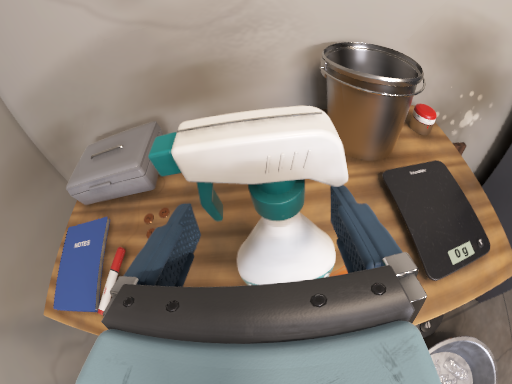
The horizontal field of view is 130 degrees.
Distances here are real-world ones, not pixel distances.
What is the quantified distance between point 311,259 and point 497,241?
0.423m

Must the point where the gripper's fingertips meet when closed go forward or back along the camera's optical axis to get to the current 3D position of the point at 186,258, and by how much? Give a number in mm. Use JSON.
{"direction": "back", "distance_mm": 23}

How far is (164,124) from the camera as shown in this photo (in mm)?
569

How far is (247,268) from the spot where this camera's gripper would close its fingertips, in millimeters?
77

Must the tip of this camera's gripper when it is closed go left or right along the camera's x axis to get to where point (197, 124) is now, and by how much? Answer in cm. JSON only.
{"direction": "left", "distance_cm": 3.1}

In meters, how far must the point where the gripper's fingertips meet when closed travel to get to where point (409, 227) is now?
0.284

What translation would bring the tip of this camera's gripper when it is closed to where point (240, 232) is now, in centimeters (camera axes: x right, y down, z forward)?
(-2.9, 5.3, 21.5)

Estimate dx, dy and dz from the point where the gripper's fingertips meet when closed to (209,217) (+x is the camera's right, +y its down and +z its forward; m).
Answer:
(-0.087, 0.032, 0.242)

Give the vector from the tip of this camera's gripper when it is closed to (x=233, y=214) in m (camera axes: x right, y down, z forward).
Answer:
(-0.043, 0.025, 0.238)

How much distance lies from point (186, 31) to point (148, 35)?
0.087 meters

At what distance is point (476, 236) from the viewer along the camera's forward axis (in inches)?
9.98

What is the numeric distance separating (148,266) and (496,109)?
1.124 metres

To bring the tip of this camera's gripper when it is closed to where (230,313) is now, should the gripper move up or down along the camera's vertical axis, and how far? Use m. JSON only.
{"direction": "down", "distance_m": 0.020}

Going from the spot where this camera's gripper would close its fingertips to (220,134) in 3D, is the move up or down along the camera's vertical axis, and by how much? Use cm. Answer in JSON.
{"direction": "up", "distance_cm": 3.8}

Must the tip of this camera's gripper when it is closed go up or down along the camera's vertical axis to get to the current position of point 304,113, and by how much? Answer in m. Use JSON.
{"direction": "up", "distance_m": 0.048}

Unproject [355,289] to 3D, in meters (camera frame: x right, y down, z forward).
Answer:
(0.028, 0.028, 0.055)

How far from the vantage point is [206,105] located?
0.534 metres

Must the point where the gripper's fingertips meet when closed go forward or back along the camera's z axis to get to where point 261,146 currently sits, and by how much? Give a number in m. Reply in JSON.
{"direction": "back", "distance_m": 0.061}

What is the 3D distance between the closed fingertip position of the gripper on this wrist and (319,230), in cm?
7.0

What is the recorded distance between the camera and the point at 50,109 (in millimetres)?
454
